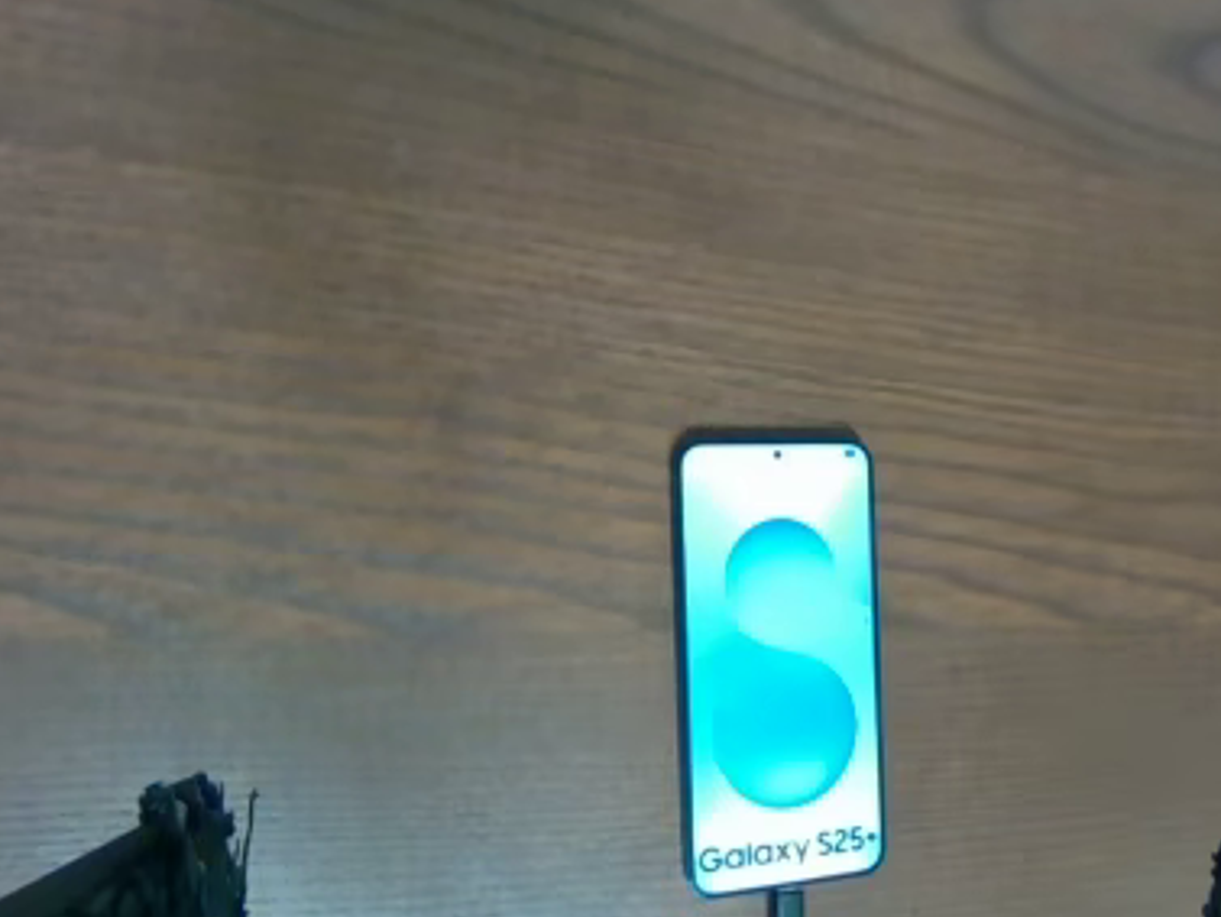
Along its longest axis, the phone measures 15.9 centimeters.
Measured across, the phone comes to 7.5 centimeters.
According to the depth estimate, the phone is 37.1 centimeters from the camera.
